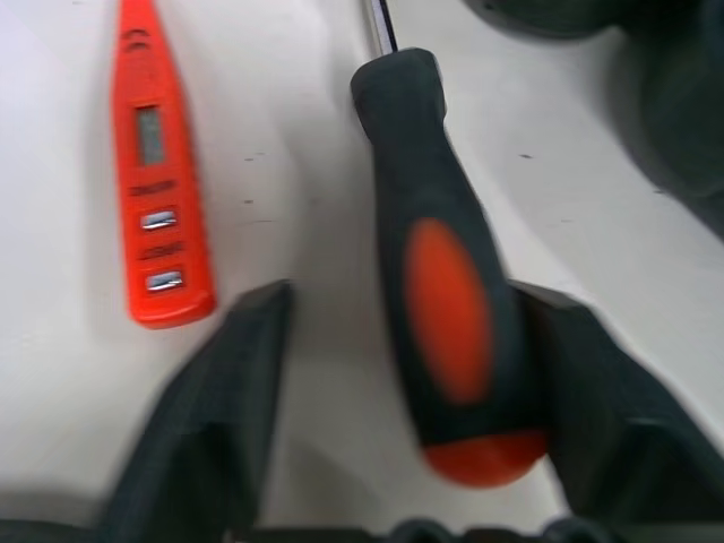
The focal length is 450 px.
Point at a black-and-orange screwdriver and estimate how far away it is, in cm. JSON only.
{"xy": [468, 376], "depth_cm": 7.5}
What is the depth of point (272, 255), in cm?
10.2
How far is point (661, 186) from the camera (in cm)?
11.5
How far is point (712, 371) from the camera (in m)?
0.095
